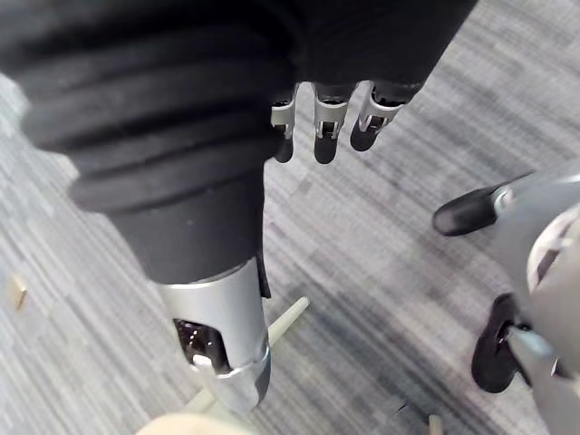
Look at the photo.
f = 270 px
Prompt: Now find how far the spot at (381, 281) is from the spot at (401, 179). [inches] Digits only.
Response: 8.6

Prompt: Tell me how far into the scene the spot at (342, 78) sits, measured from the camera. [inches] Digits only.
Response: 2.7

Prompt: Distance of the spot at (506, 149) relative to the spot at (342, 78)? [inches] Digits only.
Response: 24.1

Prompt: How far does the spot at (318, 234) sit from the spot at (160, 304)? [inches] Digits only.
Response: 20.2

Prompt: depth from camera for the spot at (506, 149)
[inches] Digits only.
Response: 20.3

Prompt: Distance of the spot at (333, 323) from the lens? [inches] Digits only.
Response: 24.6

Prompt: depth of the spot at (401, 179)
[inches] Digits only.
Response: 22.7

